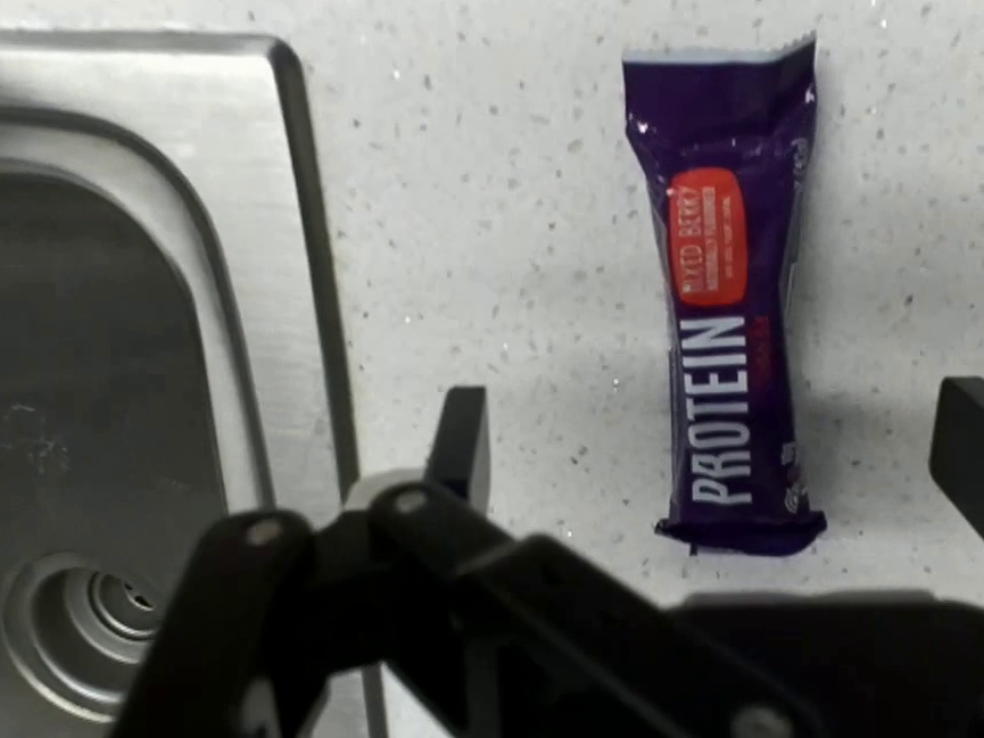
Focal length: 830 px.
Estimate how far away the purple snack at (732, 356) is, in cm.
23.2
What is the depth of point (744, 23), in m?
0.21
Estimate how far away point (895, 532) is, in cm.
25.4
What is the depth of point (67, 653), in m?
0.51
